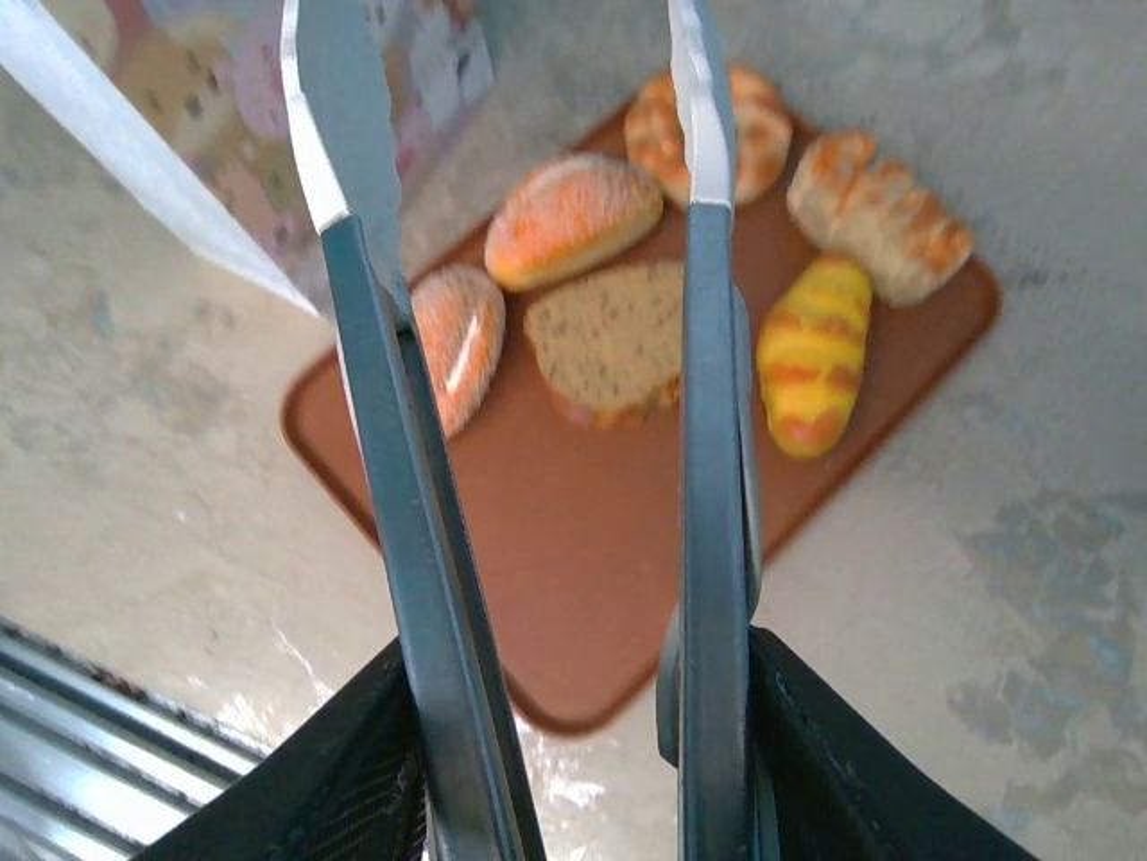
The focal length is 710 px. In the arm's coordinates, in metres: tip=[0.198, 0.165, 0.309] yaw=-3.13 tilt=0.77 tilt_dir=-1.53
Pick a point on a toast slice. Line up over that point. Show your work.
Toast slice: at (603, 336)
Spot straight below the gripper: (603, 643)
Error right in the picture ≈ 0.002 m
Error up in the picture ≈ 0.169 m
Picture right, in the arm's axes = (cos(yaw), sin(yaw)) = (cos(-3.13), sin(-3.13)) = (-1.000, -0.012)
Picture up, in the arm's axes = (-sin(yaw), cos(yaw)) = (0.012, -1.000)
Move = error right × picture right + error up × picture up = 0.002 × (-1.000, -0.012) + 0.169 × (0.012, -1.000) = (0.000, -0.169) m
New position = tip + move = (0.198, 0.165) + (0.000, -0.169) = (0.198, -0.004) m
Distance to move = √(0.000² + (-0.169)²) = 0.169 m
Lined up already (within 0.02 m)? 0.169 ≥ 0.02, so no
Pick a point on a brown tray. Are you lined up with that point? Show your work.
Brown tray: at (570, 506)
Spot straight below the gripper: (603, 643)
Error right in the picture ≈ -0.018 m
Error up in the picture ≈ 0.075 m
Picture right, in the arm's axes = (cos(yaw), sin(yaw)) = (cos(-3.13), sin(-3.13)) = (-1.000, -0.012)
Picture up, in the arm's axes = (-sin(yaw), cos(yaw)) = (0.012, -1.000)
Move = error right × picture right + error up × picture up = -0.018 × (-1.000, -0.012) + 0.075 × (0.012, -1.000) = (0.019, -0.075) m
New position = tip + move = (0.198, 0.165) + (0.019, -0.075) = (0.217, 0.090) m
Distance to move = √(0.019² + (-0.075)²) = 0.077 m
Lined up (within 0.02 m)? 0.077 ≥ 0.02, so no
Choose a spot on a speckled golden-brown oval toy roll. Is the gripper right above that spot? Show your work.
Speckled golden-brown oval toy roll: at (583, 207)
Spot straight below the gripper: (603, 643)
Error right in the picture ≈ -0.007 m
Error up in the picture ≈ 0.236 m
Picture right, in the arm's axes = (cos(yaw), sin(yaw)) = (cos(-3.13), sin(-3.13)) = (-1.000, -0.012)
Picture up, in the arm's axes = (-sin(yaw), cos(yaw)) = (0.012, -1.000)
Move = error right × picture right + error up × picture up = -0.007 × (-1.000, -0.012) + 0.236 × (0.012, -1.000) = (0.010, -0.236) m
New position = tip + move = (0.198, 0.165) + (0.010, -0.236) = (0.208, -0.071) m
Distance to move = √(0.010² + (-0.236)²) = 0.236 m
Lined up (within 0.02 m)? 0.236 ≥ 0.02, so no
